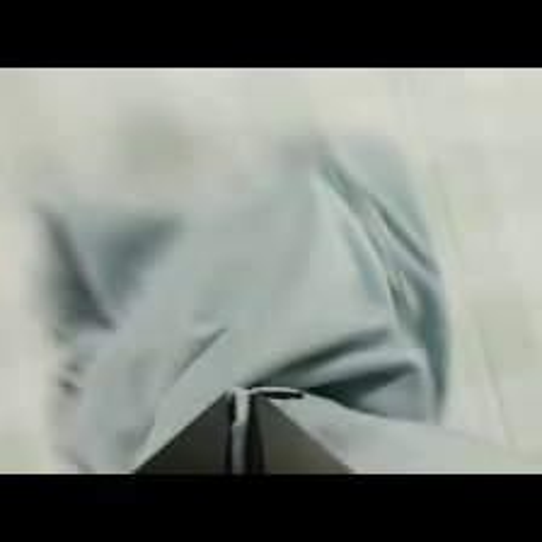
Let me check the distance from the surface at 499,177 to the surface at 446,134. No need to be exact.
4 cm

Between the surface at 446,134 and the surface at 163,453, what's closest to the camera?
the surface at 163,453

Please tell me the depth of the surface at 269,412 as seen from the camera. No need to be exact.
18 cm

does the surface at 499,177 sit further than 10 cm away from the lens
yes

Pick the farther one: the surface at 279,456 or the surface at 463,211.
the surface at 463,211

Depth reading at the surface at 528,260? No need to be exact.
33 cm

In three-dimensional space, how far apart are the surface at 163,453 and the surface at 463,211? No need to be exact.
27 cm

